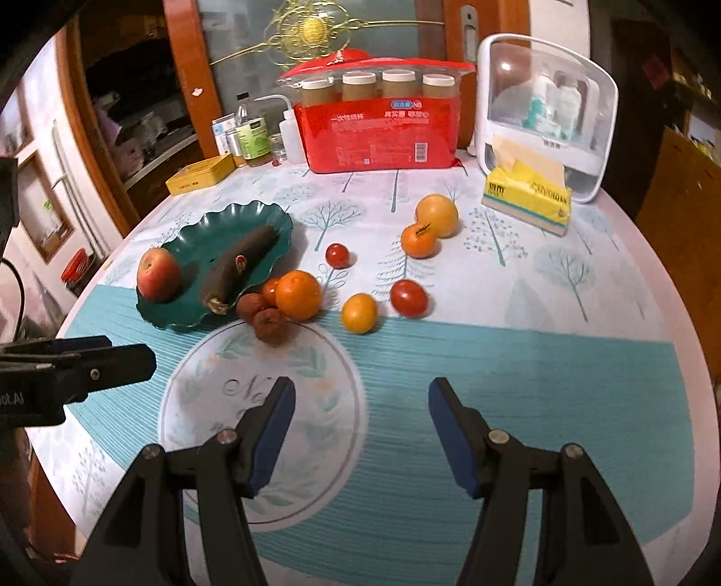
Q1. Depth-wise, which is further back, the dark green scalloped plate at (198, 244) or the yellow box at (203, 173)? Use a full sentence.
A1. Of the pair the dark green scalloped plate at (198, 244) and the yellow box at (203, 173), the one farther out is the yellow box.

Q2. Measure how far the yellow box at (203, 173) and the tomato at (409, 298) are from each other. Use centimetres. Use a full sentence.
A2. The straight-line distance between the yellow box at (203, 173) and the tomato at (409, 298) is 60.3 centimetres.

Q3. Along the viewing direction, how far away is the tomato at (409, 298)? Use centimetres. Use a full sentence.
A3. Relative to the camera, the tomato at (409, 298) sits at a depth of 23.8 centimetres.

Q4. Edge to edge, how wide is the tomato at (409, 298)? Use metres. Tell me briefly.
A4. Edge to edge, the tomato at (409, 298) spans 0.037 metres.

